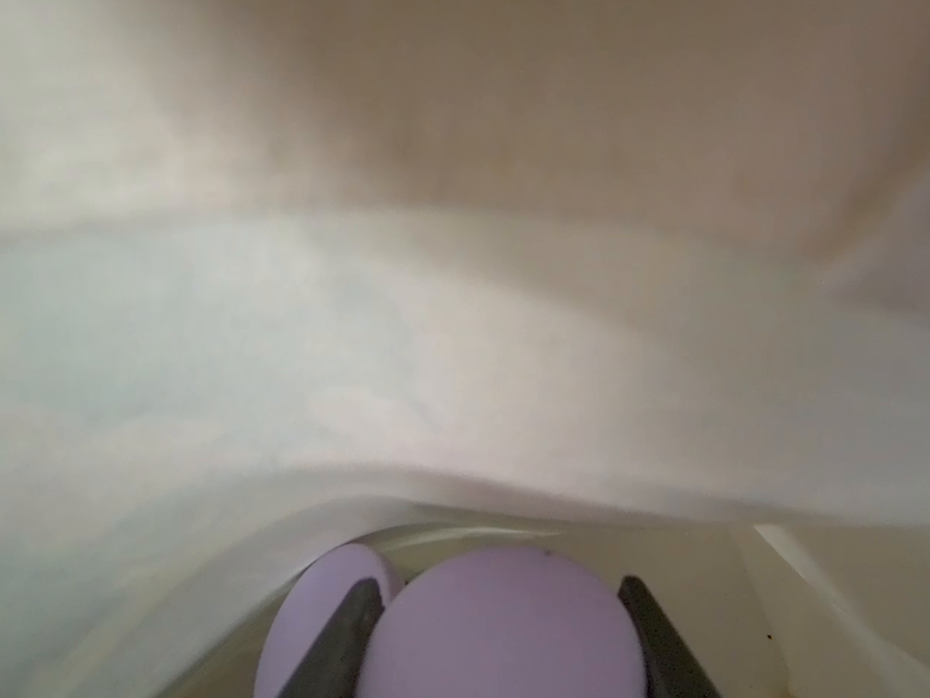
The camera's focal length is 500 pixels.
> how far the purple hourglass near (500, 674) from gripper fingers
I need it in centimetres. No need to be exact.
Around 3 cm
